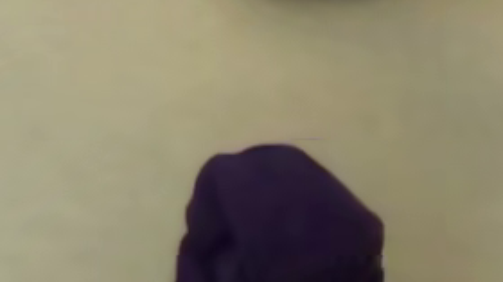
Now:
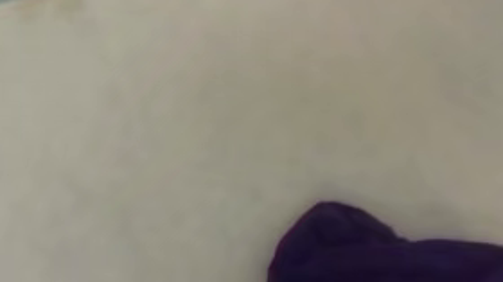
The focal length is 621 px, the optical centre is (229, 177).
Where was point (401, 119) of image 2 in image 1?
[17, 143]
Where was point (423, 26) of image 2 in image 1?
[51, 39]
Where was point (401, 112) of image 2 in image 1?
[18, 136]
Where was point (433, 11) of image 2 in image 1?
[66, 21]
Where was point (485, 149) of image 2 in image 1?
[124, 147]
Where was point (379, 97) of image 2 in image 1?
out of view
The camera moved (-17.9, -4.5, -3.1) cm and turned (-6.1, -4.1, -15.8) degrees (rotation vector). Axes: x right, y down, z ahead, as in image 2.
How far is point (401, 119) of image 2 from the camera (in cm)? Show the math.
In image 1: (17, 143)
Lens distortion: too large to triangulate
Depth by eye ≈ 35.4 cm
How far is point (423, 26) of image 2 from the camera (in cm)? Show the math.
In image 1: (51, 39)
Lens distortion: too large to triangulate
Depth by eye ≈ 38.6 cm
